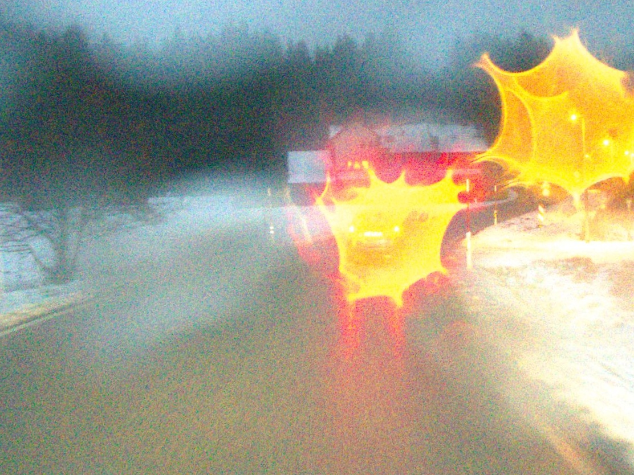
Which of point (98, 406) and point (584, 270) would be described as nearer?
point (98, 406)

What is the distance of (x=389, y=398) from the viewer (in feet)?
26.2

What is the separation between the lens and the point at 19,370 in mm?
8980

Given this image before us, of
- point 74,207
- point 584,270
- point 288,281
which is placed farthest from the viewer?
point 74,207

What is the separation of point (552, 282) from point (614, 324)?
7.14 metres

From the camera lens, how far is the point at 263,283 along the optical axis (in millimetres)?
20340

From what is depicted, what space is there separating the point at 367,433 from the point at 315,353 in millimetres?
3706

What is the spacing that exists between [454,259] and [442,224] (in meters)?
0.93

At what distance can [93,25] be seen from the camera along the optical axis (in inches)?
1438

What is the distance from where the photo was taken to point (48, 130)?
121ft

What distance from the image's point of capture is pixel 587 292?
684 inches

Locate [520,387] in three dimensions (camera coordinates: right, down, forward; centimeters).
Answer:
(190, 133, 863)

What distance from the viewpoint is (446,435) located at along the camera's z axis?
22.1ft

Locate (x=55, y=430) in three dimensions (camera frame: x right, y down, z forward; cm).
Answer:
(-187, 132, 659)

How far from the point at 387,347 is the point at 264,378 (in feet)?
8.80

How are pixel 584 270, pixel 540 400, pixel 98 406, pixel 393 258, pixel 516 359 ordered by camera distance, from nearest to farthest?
pixel 98 406 → pixel 540 400 → pixel 516 359 → pixel 584 270 → pixel 393 258

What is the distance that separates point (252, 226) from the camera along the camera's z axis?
120 ft

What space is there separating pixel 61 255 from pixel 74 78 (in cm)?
686

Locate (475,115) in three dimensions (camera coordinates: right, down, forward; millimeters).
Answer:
(4119, -3026, 23883)

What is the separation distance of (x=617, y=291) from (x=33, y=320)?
33.4 feet

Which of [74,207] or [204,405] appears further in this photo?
[74,207]

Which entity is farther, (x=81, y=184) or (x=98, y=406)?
(x=81, y=184)

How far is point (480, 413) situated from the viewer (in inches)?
291
